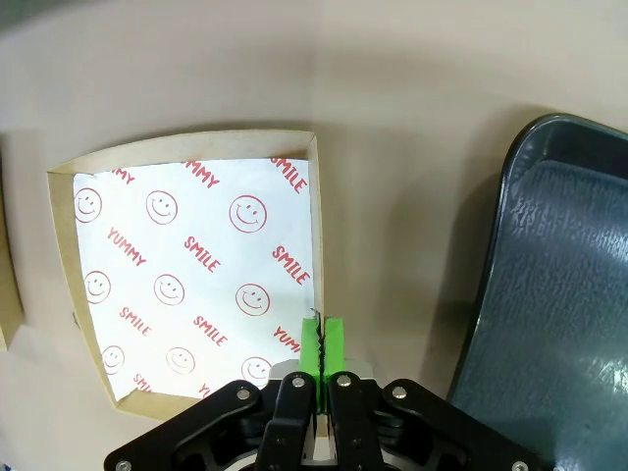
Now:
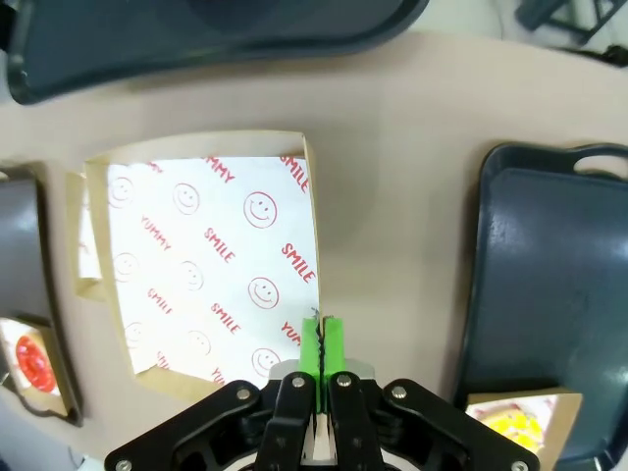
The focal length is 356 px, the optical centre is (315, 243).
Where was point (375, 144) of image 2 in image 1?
[295, 95]
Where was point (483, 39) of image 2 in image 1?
out of view
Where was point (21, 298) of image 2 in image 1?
out of view
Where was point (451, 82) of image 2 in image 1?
out of view
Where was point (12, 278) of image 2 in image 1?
out of view
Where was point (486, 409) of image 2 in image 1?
out of view
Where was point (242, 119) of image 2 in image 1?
[84, 60]
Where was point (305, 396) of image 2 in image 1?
on the gripper
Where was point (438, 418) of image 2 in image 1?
on the gripper
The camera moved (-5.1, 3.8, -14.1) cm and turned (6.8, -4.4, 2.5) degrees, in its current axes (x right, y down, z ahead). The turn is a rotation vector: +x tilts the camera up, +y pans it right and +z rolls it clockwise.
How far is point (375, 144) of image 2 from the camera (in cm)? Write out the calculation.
Match in image 1: (295, 95)
Lens distortion: too large to triangulate
Depth ≈ 29.1 cm
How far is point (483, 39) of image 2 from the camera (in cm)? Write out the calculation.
Match in image 1: out of view, so can't triangulate
Depth ≈ 25.7 cm
